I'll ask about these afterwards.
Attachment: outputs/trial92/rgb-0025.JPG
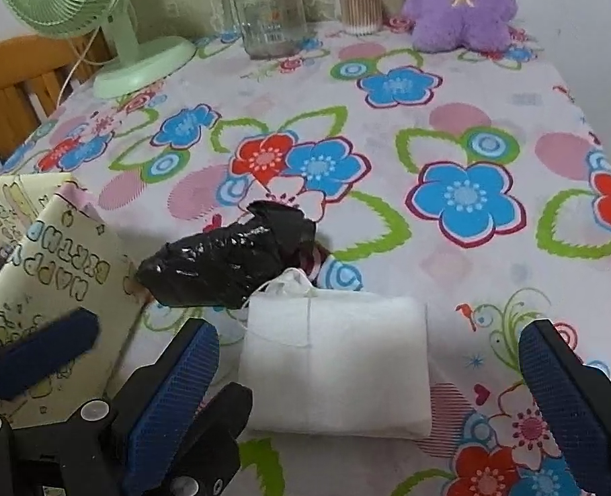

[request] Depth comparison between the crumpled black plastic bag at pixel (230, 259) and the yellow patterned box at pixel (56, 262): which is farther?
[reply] the crumpled black plastic bag
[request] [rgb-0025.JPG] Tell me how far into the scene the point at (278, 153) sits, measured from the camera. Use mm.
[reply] 340 mm
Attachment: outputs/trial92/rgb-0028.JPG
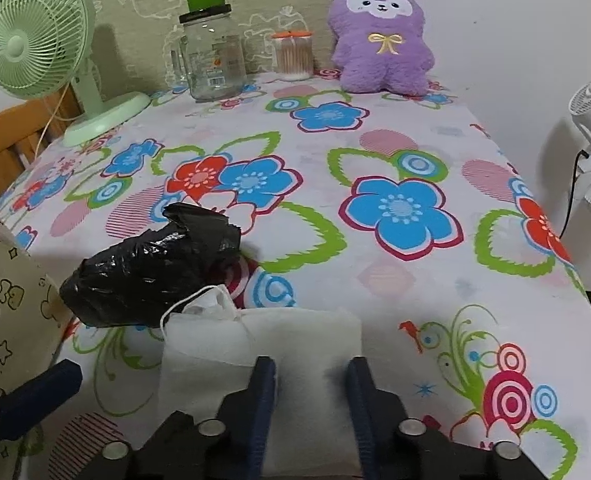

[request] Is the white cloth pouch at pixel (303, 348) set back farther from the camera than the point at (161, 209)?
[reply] no
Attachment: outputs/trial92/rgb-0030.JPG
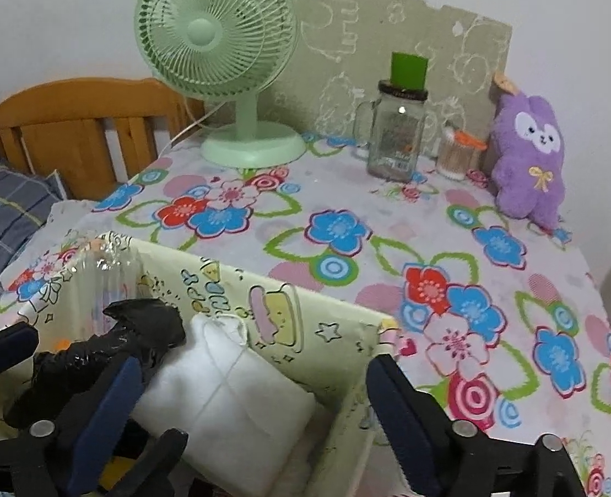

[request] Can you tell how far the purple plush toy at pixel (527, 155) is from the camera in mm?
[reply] 425 mm
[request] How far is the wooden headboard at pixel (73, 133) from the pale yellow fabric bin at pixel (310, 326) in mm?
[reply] 891 mm
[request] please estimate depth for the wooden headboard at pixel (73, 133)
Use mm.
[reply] 718 mm
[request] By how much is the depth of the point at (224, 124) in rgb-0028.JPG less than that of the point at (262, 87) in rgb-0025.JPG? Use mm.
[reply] 89 mm
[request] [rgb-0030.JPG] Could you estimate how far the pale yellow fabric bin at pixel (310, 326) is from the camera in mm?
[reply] 181 mm
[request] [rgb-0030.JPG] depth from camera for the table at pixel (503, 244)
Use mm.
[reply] 400 mm
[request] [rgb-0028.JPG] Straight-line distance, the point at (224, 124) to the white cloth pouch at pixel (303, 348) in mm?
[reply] 298 mm
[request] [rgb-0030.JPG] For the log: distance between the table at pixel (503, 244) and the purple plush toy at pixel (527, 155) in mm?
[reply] 159 mm
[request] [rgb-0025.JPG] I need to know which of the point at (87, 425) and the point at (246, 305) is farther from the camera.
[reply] the point at (246, 305)
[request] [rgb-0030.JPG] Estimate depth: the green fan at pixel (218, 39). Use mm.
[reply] 340 mm
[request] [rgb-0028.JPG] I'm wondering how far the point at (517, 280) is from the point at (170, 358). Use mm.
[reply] 190 mm
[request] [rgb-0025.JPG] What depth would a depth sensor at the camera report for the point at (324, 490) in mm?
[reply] 165 mm
